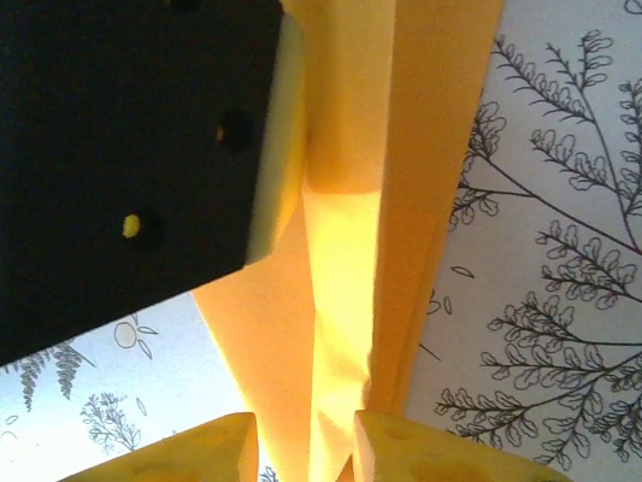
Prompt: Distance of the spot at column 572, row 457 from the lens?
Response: approx. 9.4 cm

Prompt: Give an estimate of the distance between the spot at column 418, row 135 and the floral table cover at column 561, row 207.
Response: approx. 3.3 cm

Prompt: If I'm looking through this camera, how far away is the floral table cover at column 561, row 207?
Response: approx. 9.7 cm

